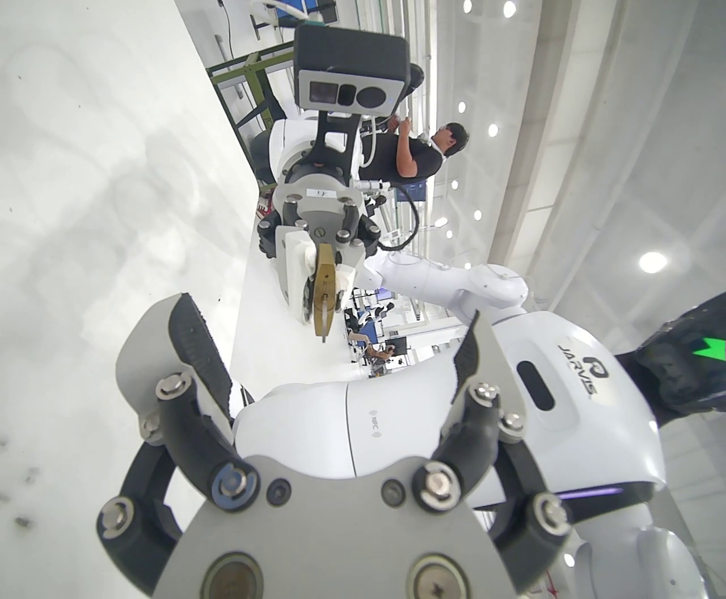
dist the surface at column 403, row 328 to the surface at column 483, row 97 in m?
Answer: 4.24
I'd like the distance from the camera to the surface at column 462, row 363. Use m.
Answer: 0.11
How much distance lies between the surface at column 618, row 281 and the surface at column 385, row 329, point to point in m?
Answer: 3.74
